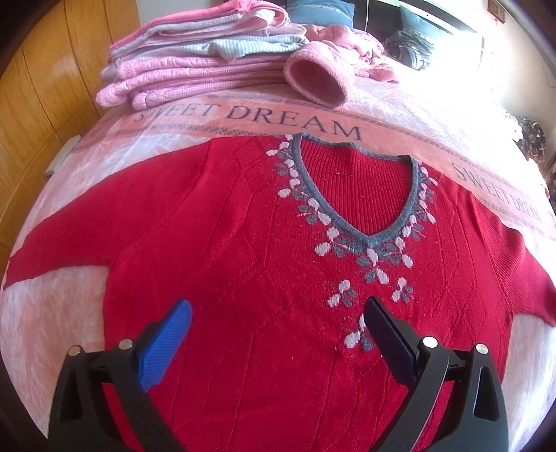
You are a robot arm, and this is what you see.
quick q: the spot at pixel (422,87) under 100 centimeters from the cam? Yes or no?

yes

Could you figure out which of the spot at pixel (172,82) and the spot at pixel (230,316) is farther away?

spot at pixel (172,82)

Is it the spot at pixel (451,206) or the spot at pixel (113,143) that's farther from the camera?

spot at pixel (113,143)

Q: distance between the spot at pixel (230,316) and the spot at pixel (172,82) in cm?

41.9

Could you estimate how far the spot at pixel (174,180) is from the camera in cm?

21.1

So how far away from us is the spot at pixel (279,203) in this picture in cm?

19.8

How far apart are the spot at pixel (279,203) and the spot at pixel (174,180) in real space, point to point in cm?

12.1

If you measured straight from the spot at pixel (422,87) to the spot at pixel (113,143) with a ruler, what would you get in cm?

87.7

